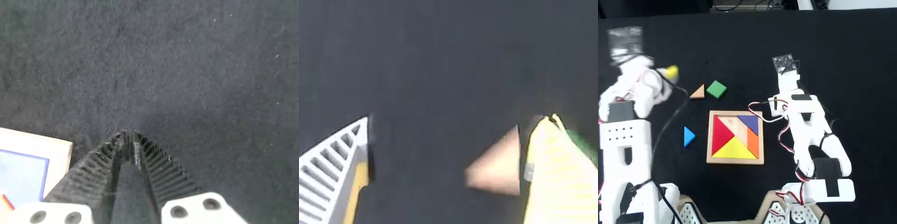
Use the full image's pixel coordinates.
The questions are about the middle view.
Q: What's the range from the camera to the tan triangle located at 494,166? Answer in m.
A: Around 0.295 m.
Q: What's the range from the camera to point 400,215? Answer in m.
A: Around 0.274 m.
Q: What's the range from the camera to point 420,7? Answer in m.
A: Around 0.323 m.
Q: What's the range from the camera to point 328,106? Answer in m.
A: Around 0.287 m.
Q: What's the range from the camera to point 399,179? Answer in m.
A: Around 0.281 m.
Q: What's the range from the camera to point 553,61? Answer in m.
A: Around 0.328 m.
